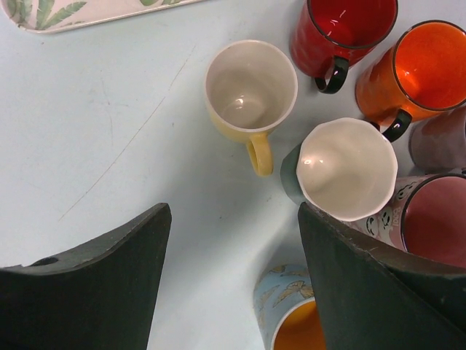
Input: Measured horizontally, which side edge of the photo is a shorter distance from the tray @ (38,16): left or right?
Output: Left
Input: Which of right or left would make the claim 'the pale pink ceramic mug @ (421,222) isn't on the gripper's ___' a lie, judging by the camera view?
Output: Right
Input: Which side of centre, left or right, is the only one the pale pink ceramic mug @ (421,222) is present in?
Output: Right
